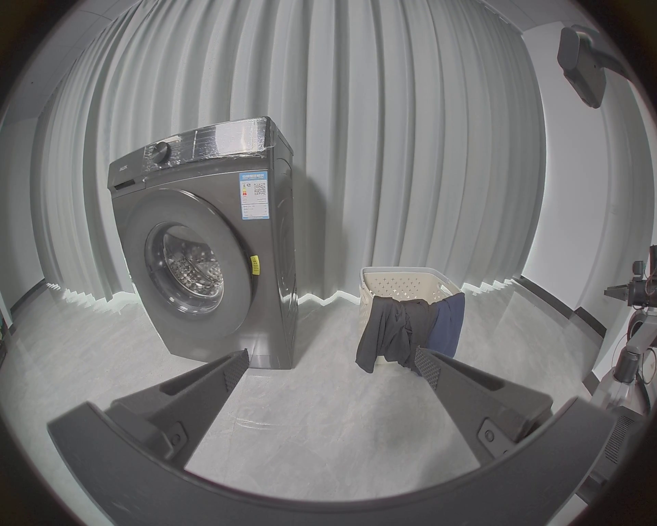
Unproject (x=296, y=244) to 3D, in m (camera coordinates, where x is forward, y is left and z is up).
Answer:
(0.957, 0.170, 0.100)

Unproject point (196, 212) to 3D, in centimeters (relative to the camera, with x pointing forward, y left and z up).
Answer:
(34.7, 30.6, 11.7)

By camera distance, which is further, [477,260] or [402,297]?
[477,260]

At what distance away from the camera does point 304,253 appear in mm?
1022

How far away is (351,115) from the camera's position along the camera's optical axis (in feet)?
2.539

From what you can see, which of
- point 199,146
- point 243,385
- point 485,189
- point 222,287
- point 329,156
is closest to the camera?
point 199,146

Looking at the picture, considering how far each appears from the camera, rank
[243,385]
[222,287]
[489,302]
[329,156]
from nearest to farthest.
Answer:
1. [222,287]
2. [243,385]
3. [329,156]
4. [489,302]

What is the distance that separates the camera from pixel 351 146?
84.0cm

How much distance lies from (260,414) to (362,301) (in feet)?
1.843

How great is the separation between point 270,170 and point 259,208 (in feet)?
0.300

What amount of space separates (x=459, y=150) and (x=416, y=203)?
18.00 inches

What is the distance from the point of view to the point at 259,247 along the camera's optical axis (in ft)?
1.408

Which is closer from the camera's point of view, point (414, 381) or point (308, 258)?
point (414, 381)

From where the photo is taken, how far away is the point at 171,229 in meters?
0.420

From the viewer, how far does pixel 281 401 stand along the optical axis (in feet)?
1.727

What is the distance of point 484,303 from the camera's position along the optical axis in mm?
1053

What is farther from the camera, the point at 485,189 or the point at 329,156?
the point at 485,189

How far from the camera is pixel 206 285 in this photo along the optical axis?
1.749 ft

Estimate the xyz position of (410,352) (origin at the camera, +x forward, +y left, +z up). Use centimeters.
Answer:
(53.5, -28.1, -30.4)

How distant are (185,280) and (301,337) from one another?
570 mm

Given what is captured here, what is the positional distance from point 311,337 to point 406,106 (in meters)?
1.303

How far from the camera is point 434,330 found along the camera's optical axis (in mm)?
541

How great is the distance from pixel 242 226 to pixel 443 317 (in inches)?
26.60
